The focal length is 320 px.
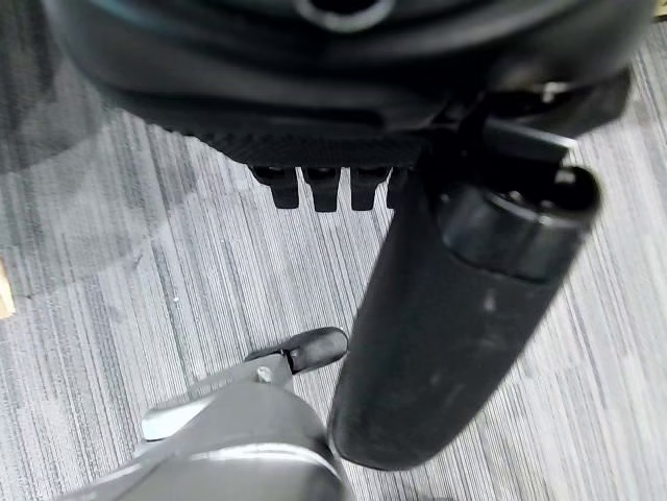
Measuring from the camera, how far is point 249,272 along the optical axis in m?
0.59

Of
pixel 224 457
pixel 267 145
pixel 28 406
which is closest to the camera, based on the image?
pixel 267 145

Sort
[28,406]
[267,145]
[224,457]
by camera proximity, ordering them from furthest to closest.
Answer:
[28,406] → [224,457] → [267,145]

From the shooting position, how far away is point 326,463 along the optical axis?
0.14 m

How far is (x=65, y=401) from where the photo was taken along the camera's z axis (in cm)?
54.2

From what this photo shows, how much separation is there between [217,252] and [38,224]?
309 mm

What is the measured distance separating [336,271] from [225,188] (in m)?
0.26

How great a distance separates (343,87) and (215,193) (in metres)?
0.61

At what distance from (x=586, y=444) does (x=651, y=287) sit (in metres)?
0.35

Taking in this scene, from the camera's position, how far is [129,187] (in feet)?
1.89

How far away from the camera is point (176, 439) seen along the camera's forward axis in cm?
15.0

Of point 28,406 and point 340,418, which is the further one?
point 28,406

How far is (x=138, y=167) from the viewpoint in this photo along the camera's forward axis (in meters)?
0.58

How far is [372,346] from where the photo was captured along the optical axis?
0.213 feet

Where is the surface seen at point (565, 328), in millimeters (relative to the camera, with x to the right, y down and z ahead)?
(433, 131, 635)

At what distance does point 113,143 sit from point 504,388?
86.8 centimetres

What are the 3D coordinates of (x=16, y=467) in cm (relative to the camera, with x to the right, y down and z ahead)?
(-58.0, 35.5, 52.9)

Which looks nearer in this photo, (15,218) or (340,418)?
(340,418)

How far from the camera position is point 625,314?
2.141ft

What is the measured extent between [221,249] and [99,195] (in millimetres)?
234

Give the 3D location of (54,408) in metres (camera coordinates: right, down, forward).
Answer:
(-0.510, 0.252, 0.540)

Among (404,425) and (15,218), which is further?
(15,218)

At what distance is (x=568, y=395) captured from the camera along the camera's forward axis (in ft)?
2.06
